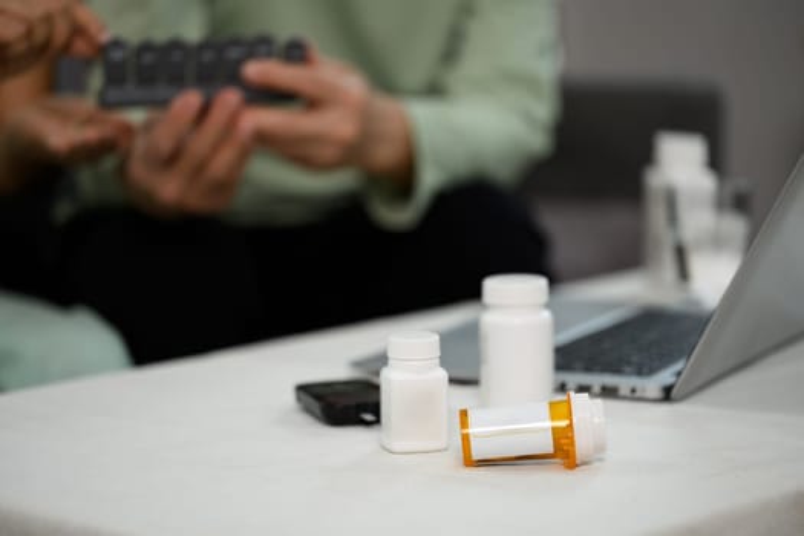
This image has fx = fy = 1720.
dist the orange prescription pill bottle at (535,432) to the laptop keyboard at (634,345) - 0.3 m
3D dist the small white pill bottle at (516,340) to the blurred white bottle in background at (679,209) - 0.5 m
the black weekly pill organizer at (187,69)/the orange prescription pill bottle at (535,432) farther from lens - the black weekly pill organizer
